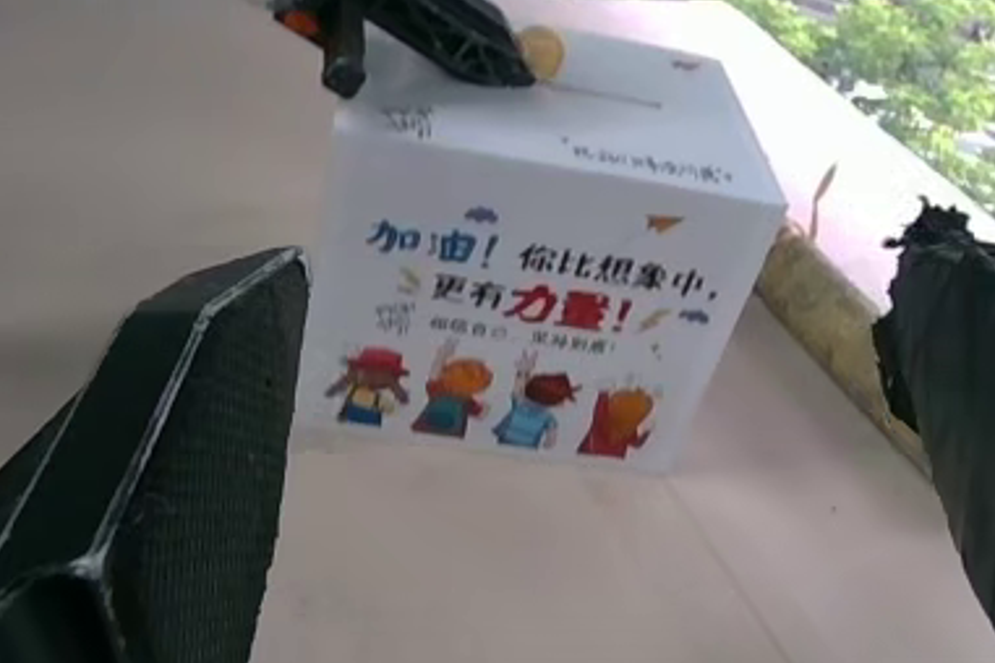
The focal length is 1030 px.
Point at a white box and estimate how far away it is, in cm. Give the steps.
Position in the image: (534, 262)
Edge pixels: (324, 216), (754, 272)
Apparent span = √((754 − 324)² + (272 − 216)²) = 434 px
Real span ≈ 16.5 cm
Distance = focal length × real span ÷ apparent span = 1030 × 16.5 ÷ 434 = 39.2 cm
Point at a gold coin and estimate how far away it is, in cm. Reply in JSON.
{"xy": [541, 45], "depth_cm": 43.0}
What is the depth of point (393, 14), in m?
0.38
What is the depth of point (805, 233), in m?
0.57
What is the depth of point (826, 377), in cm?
53.6
